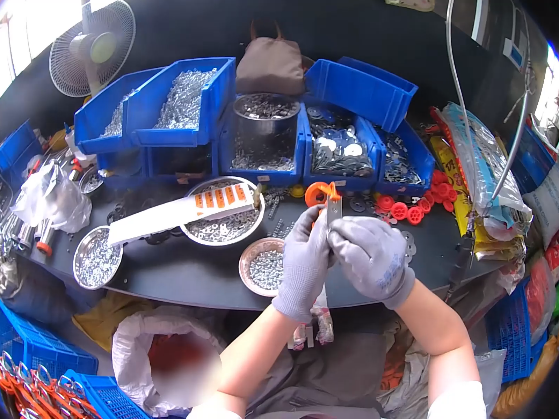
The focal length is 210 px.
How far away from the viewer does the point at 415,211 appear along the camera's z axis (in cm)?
53.6

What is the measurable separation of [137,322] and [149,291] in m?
0.16

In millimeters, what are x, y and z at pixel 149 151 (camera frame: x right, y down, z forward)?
(-335, -151, 465)

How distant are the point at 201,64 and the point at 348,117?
521mm

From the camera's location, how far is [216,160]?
0.49m

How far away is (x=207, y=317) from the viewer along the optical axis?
643 mm

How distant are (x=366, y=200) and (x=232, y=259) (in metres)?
0.40

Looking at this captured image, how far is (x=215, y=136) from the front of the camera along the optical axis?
18.24 inches

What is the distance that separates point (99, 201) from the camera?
499 millimetres

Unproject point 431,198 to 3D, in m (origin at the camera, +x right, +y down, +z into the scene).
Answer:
(0.498, -0.036, 0.569)

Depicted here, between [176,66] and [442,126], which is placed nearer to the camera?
[176,66]

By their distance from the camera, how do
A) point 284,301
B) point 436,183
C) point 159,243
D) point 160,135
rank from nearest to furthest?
point 284,301, point 160,135, point 159,243, point 436,183

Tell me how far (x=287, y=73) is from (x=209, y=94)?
32.2 cm

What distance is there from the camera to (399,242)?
0.711 feet

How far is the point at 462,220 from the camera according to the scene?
527 millimetres

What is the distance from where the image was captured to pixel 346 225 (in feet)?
0.76

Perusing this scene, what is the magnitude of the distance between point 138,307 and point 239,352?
76.7 centimetres

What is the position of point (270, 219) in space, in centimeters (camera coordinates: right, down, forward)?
(-2.2, 2.4, 51.8)

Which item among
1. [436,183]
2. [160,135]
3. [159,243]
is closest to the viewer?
[160,135]

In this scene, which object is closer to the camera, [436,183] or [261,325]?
[261,325]

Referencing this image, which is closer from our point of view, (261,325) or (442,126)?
(261,325)

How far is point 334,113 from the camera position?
26.90 inches

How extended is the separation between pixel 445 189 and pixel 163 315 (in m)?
0.97
